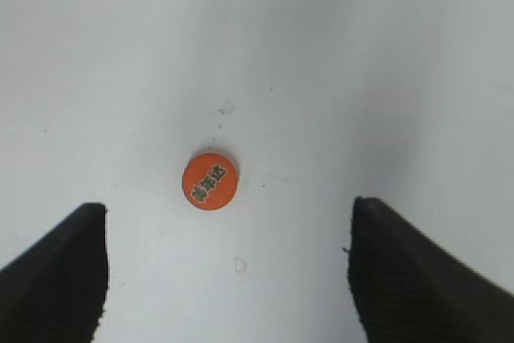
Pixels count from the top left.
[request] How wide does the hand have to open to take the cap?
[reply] 27 mm
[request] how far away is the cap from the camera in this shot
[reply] 239 mm
